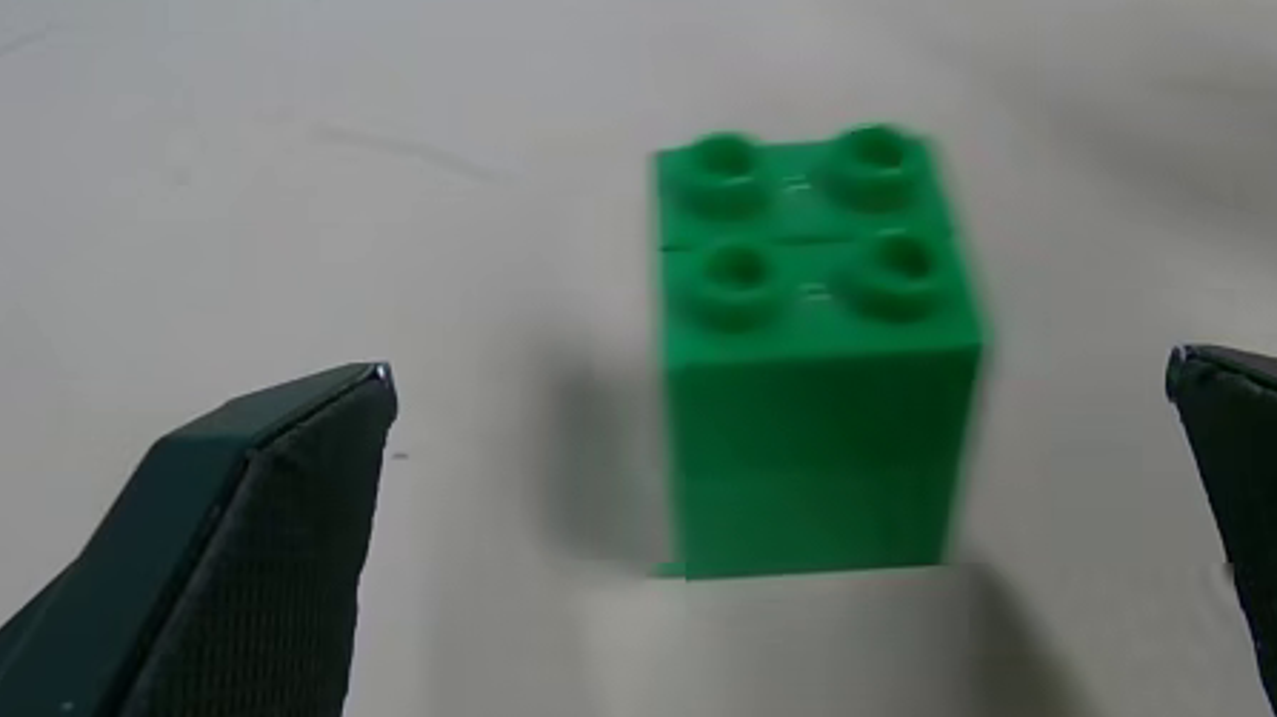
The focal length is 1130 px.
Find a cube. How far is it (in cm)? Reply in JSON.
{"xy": [812, 352], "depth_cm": 10.0}
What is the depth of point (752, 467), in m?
0.111
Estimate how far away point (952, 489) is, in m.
0.115
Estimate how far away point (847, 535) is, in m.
0.120
